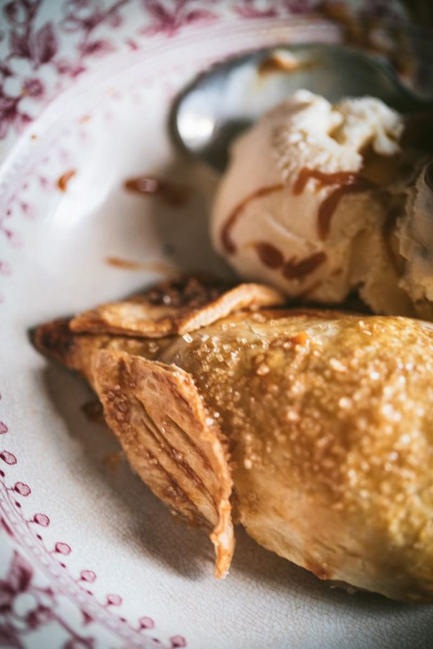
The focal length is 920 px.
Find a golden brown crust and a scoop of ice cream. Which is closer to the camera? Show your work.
Golden brown crust: at (168, 440), depth ≈ 20.1 cm
Scoop of ice cream: at (319, 203), depth ≈ 22.4 cm
Compare the depths: 20.1 < 22.4
Closer to the camera: golden brown crust
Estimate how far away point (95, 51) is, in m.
0.24
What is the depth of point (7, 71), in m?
0.23
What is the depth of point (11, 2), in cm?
23.3
